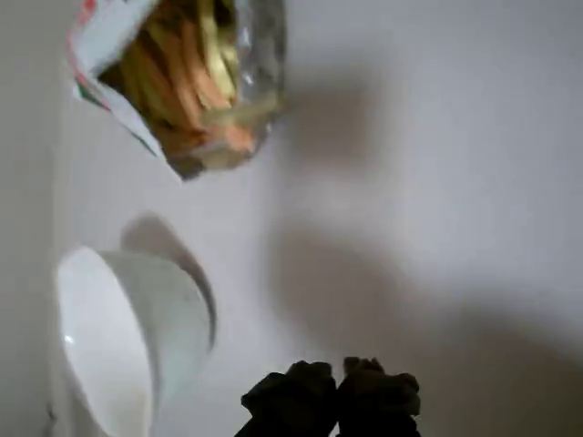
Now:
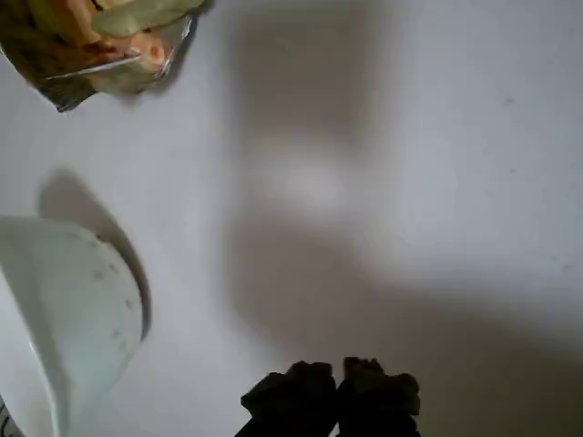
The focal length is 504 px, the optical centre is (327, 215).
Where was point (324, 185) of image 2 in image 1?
[394, 236]
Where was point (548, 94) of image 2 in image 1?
[563, 160]
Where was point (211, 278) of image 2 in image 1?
[294, 315]
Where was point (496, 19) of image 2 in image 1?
[524, 104]
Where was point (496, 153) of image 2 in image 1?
[525, 208]
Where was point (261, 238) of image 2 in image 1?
[341, 280]
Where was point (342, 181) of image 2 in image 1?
[408, 233]
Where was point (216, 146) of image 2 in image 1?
[302, 204]
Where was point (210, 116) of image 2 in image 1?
[298, 180]
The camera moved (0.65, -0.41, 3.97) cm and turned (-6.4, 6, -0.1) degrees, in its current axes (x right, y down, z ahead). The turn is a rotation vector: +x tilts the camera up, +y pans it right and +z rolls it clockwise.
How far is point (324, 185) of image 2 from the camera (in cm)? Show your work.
Same point in image 1: (394, 236)
Lens distortion: small
Corrected for the turn = (394, 236) rotated by (6.4, -6, 0.1) degrees = (341, 180)
Parallax in x = 341 - 324 = 17 px
Pixels from centre = 341 - 327 = 14 px
Depth = (focal length * move right - pixels from centre * move ahead) / parallax = (504 * 0.65 - 14 * 3.97) / 17 = (327.6 - 55.58) / 17 = 272.02 / 17 = 16.0 cm
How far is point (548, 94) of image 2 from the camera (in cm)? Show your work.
Same point in image 1: (563, 160)
Lens distortion: too large to triangulate
Depth ~ 10.7 cm
